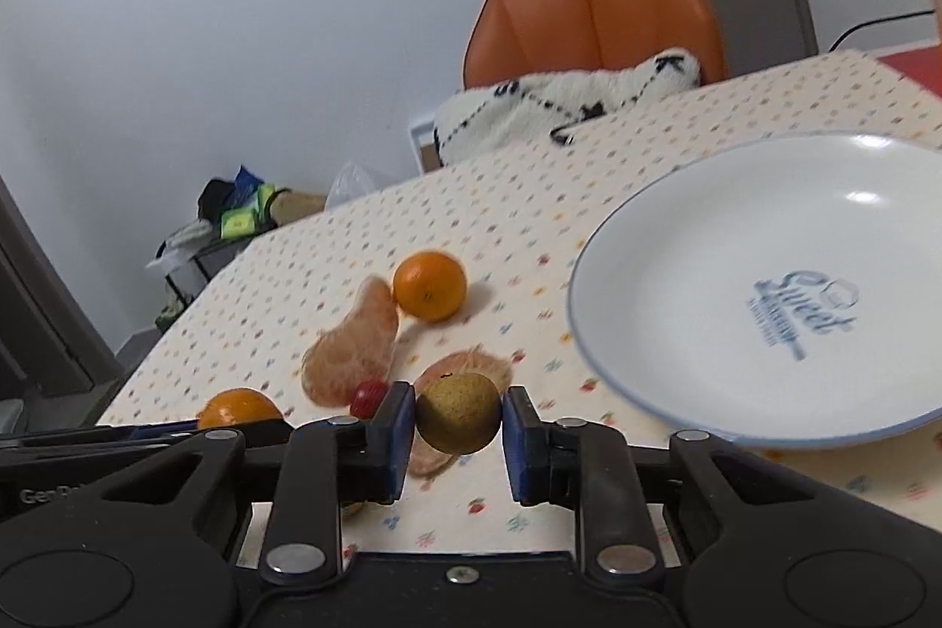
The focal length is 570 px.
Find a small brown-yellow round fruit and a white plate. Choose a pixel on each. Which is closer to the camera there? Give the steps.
Small brown-yellow round fruit: at (456, 408), depth ≈ 12.6 cm
White plate: at (822, 289), depth ≈ 21.6 cm
Comparison: 12.6 < 21.6
Closer to the camera: small brown-yellow round fruit
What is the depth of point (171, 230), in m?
2.230
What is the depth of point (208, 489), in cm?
7.0
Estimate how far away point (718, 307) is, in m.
0.239
